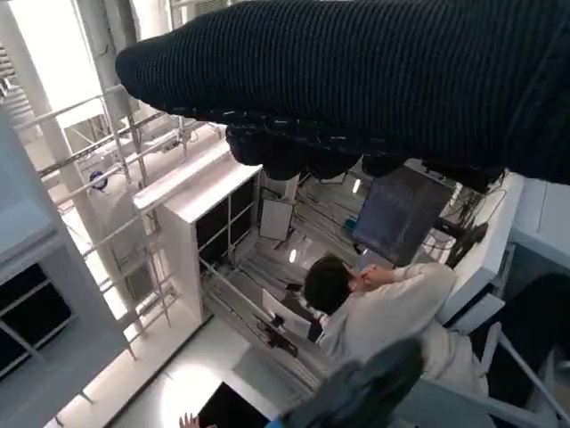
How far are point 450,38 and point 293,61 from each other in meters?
0.027

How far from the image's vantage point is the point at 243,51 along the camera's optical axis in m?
0.072

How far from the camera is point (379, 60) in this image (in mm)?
61

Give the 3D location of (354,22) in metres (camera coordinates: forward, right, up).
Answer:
(0.062, 0.012, 0.033)

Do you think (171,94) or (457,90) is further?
(171,94)

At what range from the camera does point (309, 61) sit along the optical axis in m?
0.066

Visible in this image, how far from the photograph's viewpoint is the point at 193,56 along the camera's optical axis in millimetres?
77

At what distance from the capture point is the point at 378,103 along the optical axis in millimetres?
64

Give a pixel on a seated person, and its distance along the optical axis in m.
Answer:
(382, 312), 1.156 m

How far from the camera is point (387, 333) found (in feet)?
3.715

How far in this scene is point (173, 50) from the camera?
80 millimetres

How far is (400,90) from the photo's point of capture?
6.1 centimetres

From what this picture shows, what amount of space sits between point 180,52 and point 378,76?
0.045 meters

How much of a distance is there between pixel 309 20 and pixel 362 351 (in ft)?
4.013

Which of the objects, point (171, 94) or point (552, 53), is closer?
point (552, 53)

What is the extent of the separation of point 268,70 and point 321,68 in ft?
0.036

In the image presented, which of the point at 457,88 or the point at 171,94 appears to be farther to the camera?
the point at 171,94

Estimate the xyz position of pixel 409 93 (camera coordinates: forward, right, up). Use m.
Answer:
(0.061, 0.021, 0.020)
